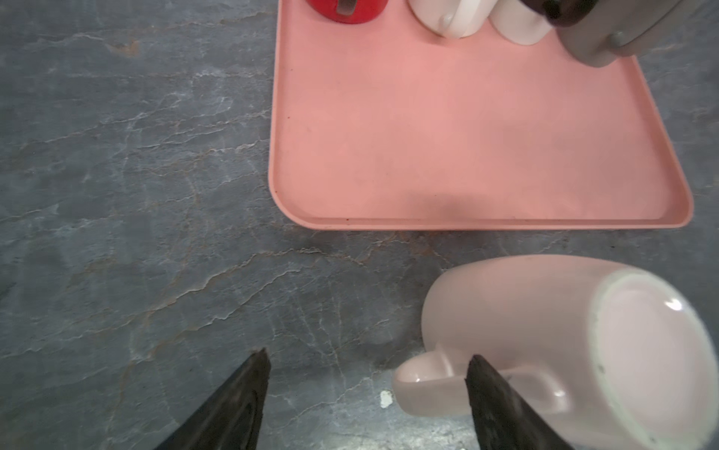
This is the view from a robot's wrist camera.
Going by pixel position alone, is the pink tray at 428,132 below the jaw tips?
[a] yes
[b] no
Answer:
[b]
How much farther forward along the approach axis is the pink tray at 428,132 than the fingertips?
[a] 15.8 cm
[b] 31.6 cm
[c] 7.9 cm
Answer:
[a]
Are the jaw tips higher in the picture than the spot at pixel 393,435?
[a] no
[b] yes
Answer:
[b]
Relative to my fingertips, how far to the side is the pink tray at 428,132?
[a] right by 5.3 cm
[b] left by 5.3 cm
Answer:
[a]
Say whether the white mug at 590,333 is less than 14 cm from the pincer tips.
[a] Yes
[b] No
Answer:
[a]
